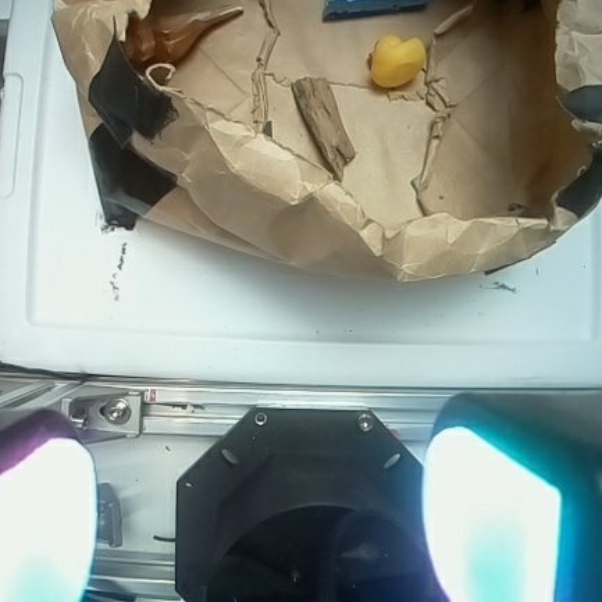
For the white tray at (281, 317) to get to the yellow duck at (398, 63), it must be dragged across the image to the right.
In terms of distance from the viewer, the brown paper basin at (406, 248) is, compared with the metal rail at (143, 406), closer.
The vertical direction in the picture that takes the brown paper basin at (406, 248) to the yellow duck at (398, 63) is up.
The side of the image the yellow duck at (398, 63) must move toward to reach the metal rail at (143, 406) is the left.
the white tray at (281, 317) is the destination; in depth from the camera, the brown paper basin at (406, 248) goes farther
